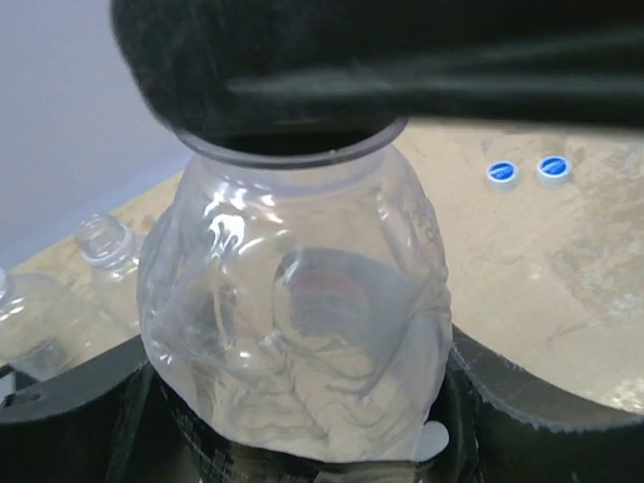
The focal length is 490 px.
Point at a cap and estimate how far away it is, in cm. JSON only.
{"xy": [554, 169], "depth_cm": 49.1}
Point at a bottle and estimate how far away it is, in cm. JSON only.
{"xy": [35, 325], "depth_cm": 33.4}
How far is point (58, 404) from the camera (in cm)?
6.9
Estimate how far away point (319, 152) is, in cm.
6.3
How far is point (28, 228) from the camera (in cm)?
65.6
